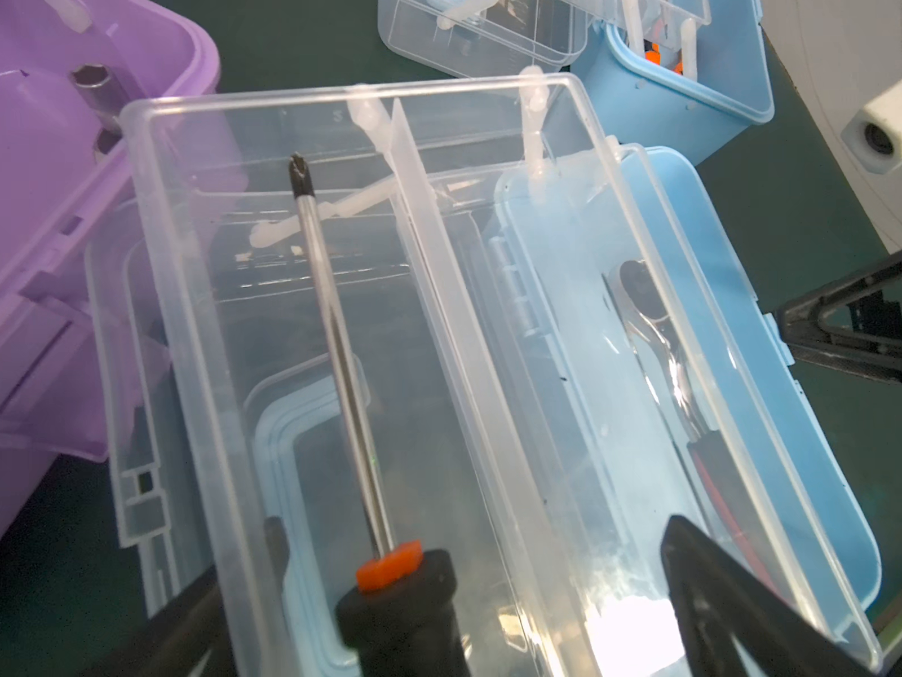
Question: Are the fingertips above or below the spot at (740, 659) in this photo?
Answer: above

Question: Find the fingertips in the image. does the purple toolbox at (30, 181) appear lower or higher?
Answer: higher

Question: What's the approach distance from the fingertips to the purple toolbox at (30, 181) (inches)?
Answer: approx. 5.6 inches

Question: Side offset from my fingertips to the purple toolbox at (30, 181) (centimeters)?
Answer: 22.7 centimeters left

